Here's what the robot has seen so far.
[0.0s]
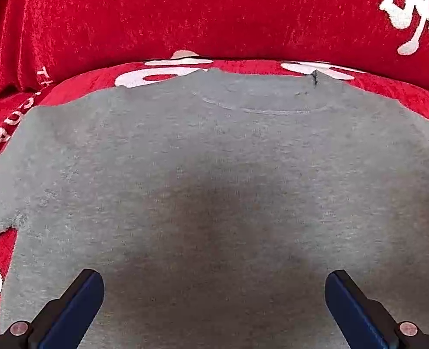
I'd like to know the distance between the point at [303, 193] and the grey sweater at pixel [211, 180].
Close to 6.9 cm.
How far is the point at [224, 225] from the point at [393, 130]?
Around 20.0 cm, point to point.
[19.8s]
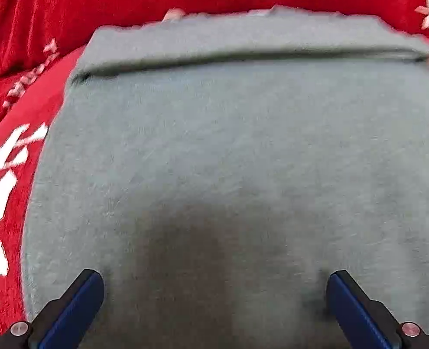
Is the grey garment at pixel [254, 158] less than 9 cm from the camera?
No.
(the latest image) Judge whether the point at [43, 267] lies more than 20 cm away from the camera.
No.
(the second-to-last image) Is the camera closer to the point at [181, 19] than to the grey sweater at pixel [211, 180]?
No.
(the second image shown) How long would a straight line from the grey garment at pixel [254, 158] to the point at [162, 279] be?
approx 8.9 cm
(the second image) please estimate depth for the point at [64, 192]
Roughly 15.2 cm.
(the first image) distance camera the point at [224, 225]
The point at [224, 225] sits about 17.4 cm away.
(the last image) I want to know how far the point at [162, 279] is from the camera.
The camera is 11.9 cm from the point at [162, 279].
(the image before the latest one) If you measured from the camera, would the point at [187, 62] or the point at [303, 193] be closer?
Closer: the point at [303, 193]
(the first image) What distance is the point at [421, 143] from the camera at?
Roughly 21.0 cm from the viewpoint.
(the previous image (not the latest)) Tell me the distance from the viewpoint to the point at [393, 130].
Roughly 22.7 cm.
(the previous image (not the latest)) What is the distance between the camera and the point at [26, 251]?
Depth: 16.1 cm.
